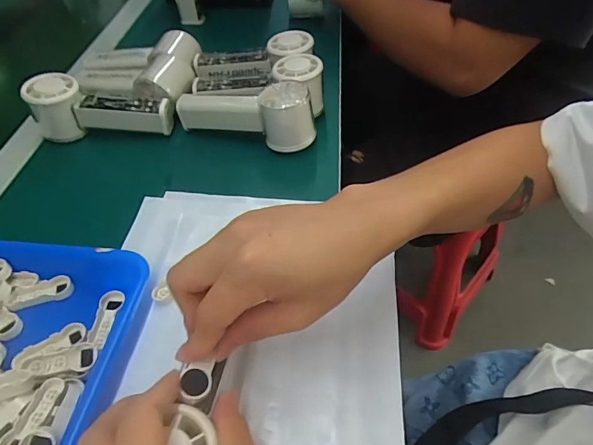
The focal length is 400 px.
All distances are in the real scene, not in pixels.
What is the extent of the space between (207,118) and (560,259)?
1086mm

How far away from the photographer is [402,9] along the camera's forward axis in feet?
1.687

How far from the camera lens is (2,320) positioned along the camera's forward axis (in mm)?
317

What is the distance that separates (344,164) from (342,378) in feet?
1.401

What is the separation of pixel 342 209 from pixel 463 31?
339 millimetres

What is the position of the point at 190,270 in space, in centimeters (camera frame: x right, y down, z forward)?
(-5.8, 2.6, 22.1)

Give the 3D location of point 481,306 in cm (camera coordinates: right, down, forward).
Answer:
(55.4, 25.1, 120.3)

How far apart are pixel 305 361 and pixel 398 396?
2.65 inches

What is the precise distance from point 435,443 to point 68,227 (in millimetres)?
490

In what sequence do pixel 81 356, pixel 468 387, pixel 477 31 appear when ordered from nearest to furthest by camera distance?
1. pixel 81 356
2. pixel 468 387
3. pixel 477 31

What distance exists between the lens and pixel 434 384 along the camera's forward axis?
1.386 feet

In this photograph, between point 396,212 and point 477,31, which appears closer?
point 396,212

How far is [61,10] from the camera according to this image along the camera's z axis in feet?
4.075

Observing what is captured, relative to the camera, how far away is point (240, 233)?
214 mm

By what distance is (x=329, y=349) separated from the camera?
294 mm

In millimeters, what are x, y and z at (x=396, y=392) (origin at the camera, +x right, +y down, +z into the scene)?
(68, 115, 273)

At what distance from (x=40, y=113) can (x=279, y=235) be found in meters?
0.379

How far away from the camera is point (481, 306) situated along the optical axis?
1205 millimetres

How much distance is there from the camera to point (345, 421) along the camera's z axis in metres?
0.264

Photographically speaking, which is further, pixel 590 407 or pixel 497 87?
pixel 497 87

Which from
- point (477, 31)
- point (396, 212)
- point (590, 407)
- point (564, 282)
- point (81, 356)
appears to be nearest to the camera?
point (396, 212)

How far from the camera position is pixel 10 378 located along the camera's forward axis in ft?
0.882

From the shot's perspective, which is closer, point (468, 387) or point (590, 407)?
point (590, 407)
